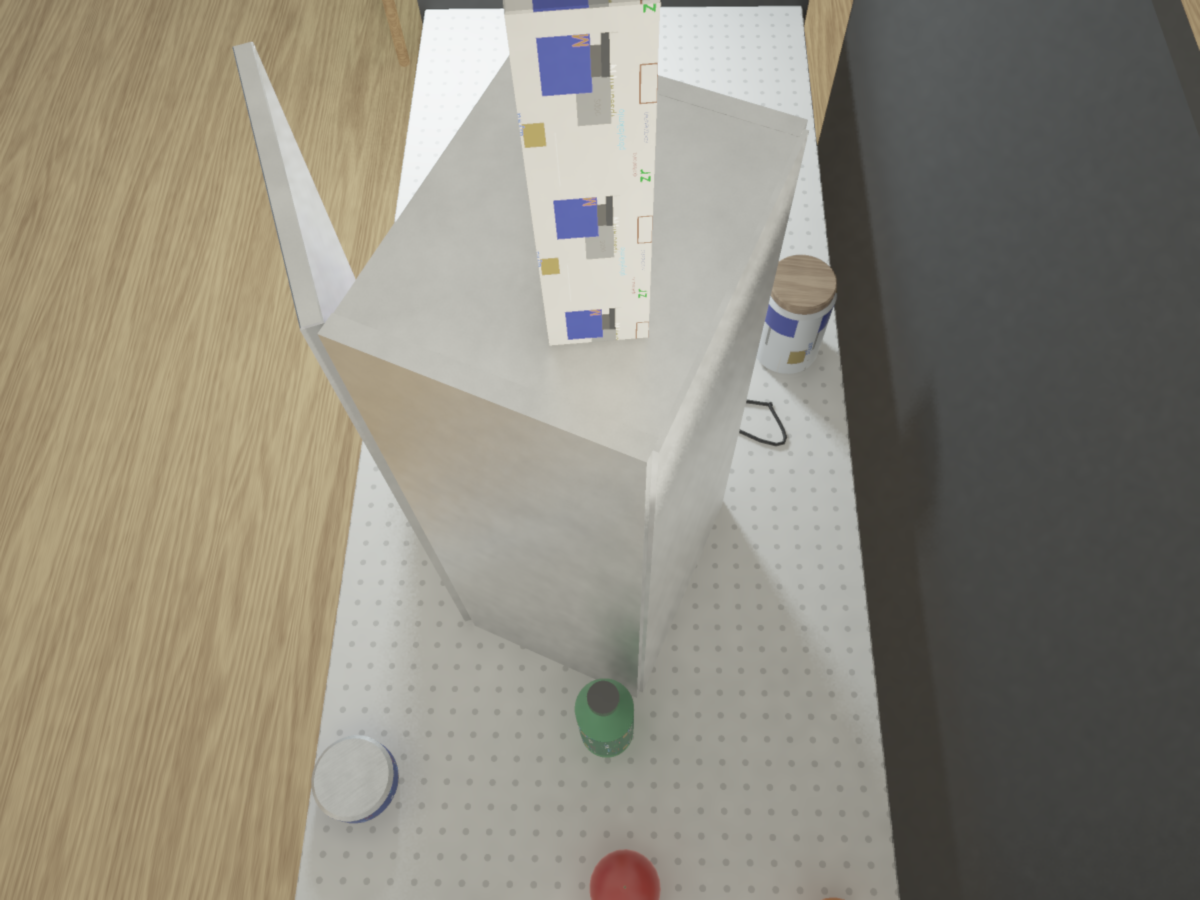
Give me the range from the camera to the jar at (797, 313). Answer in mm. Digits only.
1083
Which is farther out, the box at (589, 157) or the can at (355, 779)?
can
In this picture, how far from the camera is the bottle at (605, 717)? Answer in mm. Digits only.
869
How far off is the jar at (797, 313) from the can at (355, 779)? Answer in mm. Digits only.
702
